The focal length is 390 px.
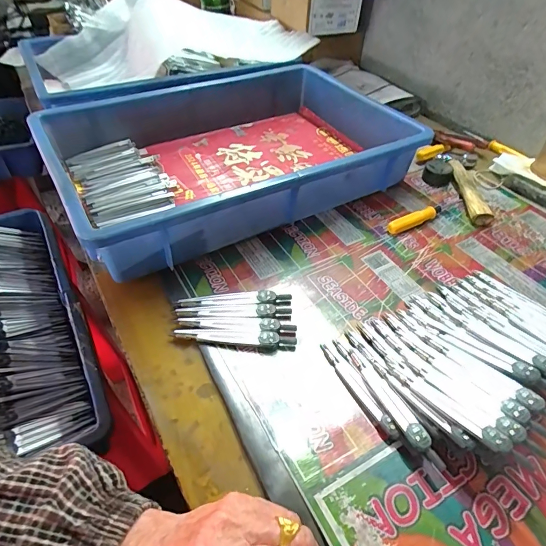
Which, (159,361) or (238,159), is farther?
(238,159)

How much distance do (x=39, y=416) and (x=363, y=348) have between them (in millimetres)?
352

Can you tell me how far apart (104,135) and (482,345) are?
0.519 metres

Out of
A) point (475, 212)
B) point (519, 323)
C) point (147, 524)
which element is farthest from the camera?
point (475, 212)

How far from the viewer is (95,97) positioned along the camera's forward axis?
20.70 inches

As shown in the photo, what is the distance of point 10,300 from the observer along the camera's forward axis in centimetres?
51.0

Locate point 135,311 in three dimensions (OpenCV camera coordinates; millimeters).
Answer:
(-132, 37, 372)

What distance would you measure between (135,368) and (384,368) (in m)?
0.211

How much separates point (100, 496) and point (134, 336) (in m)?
0.139

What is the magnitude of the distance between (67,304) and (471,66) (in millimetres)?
686

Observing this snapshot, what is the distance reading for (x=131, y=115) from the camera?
21.26 inches

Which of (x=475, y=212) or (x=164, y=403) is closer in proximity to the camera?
(x=164, y=403)

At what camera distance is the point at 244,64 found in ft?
2.062

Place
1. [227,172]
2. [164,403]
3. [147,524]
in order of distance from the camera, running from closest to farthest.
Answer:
[147,524] → [164,403] → [227,172]

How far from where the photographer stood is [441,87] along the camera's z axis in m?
0.669

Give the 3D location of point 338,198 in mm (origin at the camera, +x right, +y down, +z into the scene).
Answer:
(81, -92, 477)

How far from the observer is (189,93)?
0.559 metres

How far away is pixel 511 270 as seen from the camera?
0.427m

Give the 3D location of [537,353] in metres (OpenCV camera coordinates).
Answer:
(0.209, 0.064, 0.306)

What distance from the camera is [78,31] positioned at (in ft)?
2.402

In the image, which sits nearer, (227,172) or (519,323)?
(519,323)

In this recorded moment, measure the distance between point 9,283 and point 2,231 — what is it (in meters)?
0.124

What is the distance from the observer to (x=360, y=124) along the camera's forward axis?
1.955 ft
